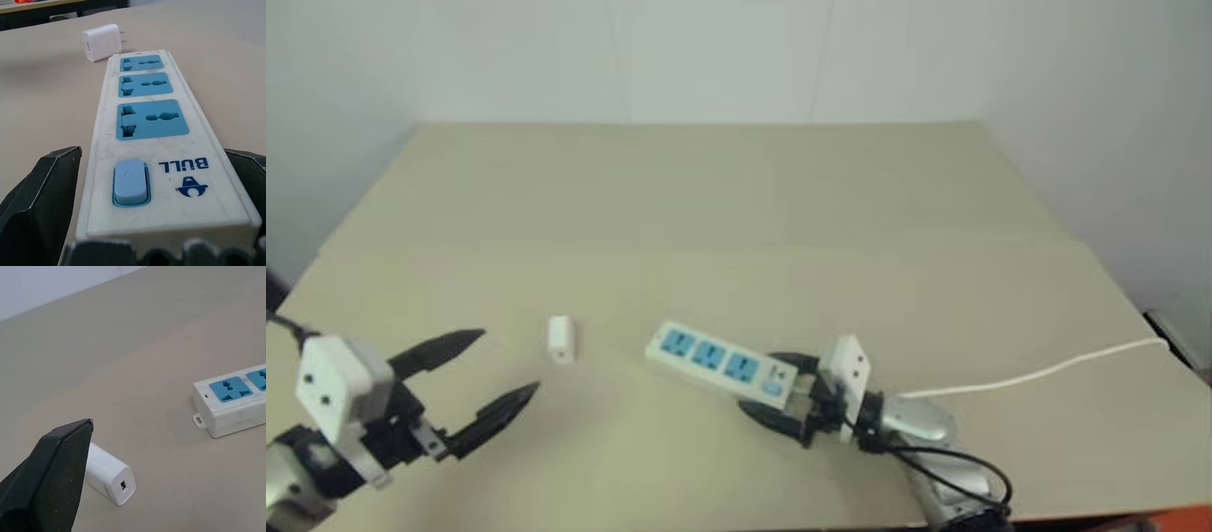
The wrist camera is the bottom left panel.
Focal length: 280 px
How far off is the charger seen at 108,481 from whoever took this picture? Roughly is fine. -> It's about 0.21 m away.
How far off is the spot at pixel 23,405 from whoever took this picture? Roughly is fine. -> It's about 0.36 m away.
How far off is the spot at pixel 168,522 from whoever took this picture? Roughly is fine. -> It's about 0.20 m away.
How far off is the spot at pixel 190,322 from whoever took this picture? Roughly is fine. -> It's about 0.46 m away.
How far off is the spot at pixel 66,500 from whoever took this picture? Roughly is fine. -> It's about 0.08 m away.
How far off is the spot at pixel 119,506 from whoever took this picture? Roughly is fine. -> It's about 0.22 m away.
